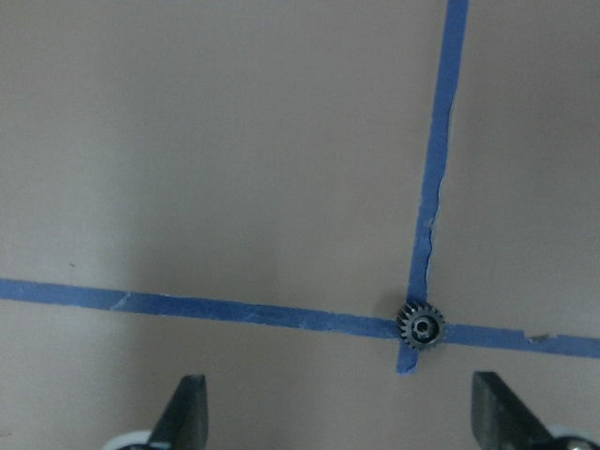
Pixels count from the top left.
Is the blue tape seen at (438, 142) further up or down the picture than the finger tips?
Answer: The blue tape seen at (438, 142) is further up in the picture.
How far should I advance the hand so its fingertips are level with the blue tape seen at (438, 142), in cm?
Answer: Along the gripper's pointing direction, the blue tape seen at (438, 142) lies ahead of the fingertips by 5.5 cm.
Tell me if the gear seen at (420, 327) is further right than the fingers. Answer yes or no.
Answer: yes
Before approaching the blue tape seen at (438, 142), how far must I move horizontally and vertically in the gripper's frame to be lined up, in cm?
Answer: The sideways and vertical offset from the gripper's axis to the blue tape seen at (438, 142) is 5.1 cm right and 9.2 cm up.
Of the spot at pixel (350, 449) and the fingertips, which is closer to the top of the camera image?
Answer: The fingertips are closer to the top edge than the spot at pixel (350, 449).
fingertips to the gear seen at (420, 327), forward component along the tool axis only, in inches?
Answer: Measured along the approach axis, the fingertips are short of the gear seen at (420, 327) by 1.9 in.
